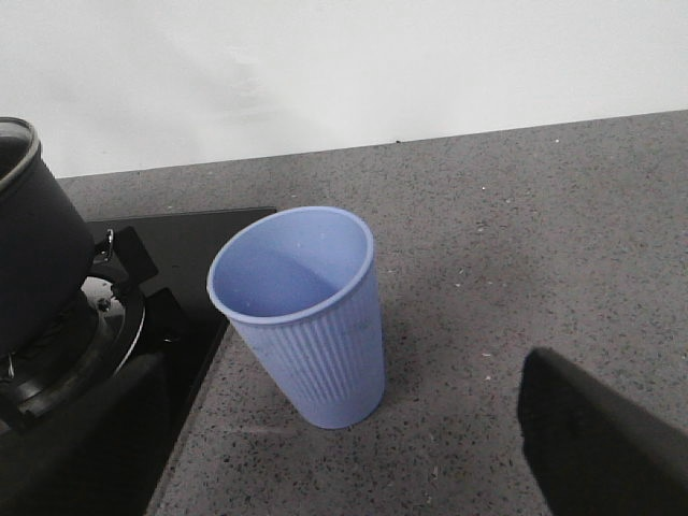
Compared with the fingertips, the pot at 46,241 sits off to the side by 17.7 cm to the left.
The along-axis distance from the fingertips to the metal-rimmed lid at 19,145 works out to 24.2 cm.
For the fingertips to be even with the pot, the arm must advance 20.1 cm.
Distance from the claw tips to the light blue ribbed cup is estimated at 18.5 cm.
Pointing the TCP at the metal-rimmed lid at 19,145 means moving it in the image up.
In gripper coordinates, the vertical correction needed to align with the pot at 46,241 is 3.7 cm down.
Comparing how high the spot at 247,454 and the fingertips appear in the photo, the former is lower.
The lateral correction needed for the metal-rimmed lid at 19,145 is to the left.
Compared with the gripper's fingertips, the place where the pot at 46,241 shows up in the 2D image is higher.
